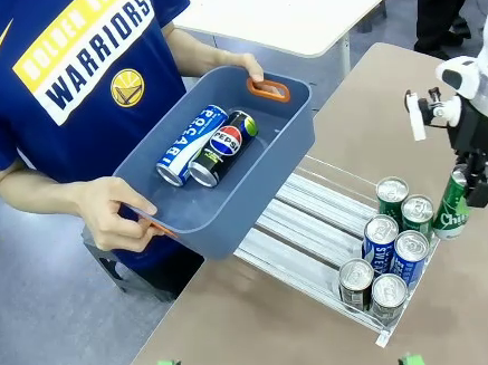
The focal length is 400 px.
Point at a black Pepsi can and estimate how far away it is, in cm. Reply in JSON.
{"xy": [225, 147], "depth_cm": 56.4}
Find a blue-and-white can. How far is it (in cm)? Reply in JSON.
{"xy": [188, 144], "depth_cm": 57.4}
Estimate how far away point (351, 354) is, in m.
0.657
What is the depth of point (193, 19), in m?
1.249
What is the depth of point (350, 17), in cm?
112.9
